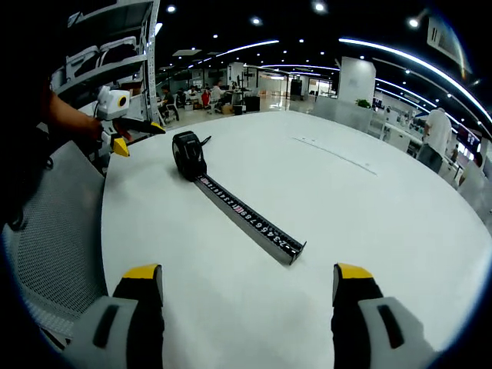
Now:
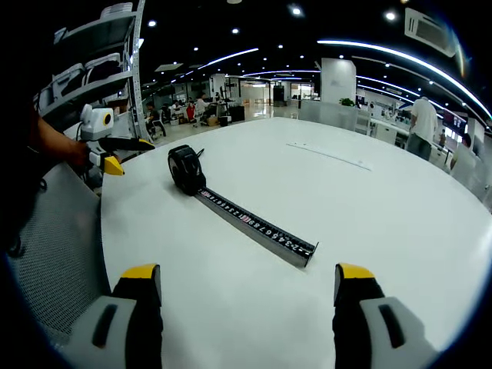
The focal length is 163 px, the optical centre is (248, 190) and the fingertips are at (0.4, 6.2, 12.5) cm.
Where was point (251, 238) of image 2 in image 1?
[242, 230]
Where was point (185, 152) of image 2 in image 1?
[188, 138]
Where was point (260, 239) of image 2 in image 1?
[250, 231]
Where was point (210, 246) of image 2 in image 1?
[201, 233]
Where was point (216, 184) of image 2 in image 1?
[218, 171]
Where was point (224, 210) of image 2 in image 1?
[220, 198]
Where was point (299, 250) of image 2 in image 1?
[286, 247]
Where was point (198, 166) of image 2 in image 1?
[200, 153]
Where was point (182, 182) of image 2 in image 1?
[183, 167]
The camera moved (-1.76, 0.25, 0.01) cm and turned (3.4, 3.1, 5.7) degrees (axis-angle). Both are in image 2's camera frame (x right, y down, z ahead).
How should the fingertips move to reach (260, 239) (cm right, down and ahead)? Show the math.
Match in image 1: (250, 231)
Lens distortion: small
Corrected for the turn = (250, 231) rotated by (-3.4, -3.1, -5.7) degrees = (246, 241)
Shift in x = 246 - 260 = -14 px
Pixels from centre = 246 - 248 = -2 px
Depth = (focal length * move right - pixels from centre * move ahead) / shift = (163 * (-1.76) - (-2) * 0.01) / (-14) = (-286.88 - (-0.02)) / (-14) = -286.86 / (-14) = 20.5 cm
Right of the camera ≈ 1.5 cm
Down from the camera ≈ 6.4 cm
Offset = (right, down, depth) - fingertips = (1.5, 6.4, 20.5) - (0.4, 6.2, 12.5) = (1.1, 0.2, 8.0) cm
Between the fingers? no
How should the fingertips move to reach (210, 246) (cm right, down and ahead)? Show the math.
Match in image 1: (201, 233)
Lens distortion: small
Corrected for the turn = (201, 233) rotated by (-3.4, -3.1, -5.7) degrees = (196, 249)
Shift in x = 196 - 210 = -14 px
Pixels from centre = 196 - 248 = -52 px
Depth = (focal length * move right - pixels from centre * move ahead) / shift = (163 * (-1.76) - (-52) * 0.01) / (-14) = (-286.88 - (-0.52)) / (-14) = -286.36 / (-14) = 20.5 cm
Right of the camera ≈ -5.1 cm
Down from the camera ≈ 7.5 cm
Offset = (right, down, depth) - fingertips = (-5.1, 7.5, 20.5) - (0.4, 6.2, 12.5) = (-5.5, 1.3, 8.0) cm
Between the fingers? no
